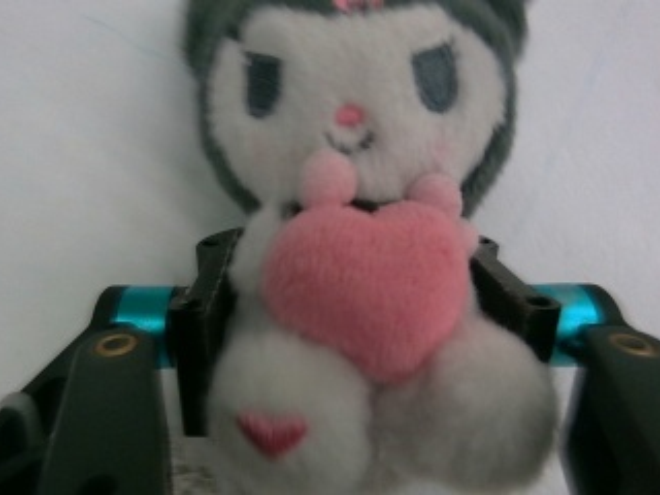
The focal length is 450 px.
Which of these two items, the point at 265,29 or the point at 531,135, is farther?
the point at 531,135

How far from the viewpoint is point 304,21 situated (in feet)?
0.225

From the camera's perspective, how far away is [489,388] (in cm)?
5.8

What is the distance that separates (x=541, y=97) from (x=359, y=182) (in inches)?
3.72

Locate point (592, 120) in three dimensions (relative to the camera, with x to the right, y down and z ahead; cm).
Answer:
(7.7, -3.7, 13.8)

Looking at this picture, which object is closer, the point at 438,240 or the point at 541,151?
the point at 438,240

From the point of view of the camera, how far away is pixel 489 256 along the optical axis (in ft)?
0.299

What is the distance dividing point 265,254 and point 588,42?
0.453ft

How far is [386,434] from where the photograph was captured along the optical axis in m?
0.061

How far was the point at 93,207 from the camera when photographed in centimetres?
11.3

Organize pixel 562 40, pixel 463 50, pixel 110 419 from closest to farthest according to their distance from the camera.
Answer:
1. pixel 110 419
2. pixel 463 50
3. pixel 562 40

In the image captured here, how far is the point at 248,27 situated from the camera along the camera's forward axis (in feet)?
0.231

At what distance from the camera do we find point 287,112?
71mm

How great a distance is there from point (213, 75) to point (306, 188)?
0.027 metres

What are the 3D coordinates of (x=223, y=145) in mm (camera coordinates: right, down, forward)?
(-18, -18, 76)

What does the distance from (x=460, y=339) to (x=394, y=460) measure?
0.019m

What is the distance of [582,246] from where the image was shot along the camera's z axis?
12.5 cm

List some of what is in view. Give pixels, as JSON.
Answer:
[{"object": "small plush toy", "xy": [353, 207]}]
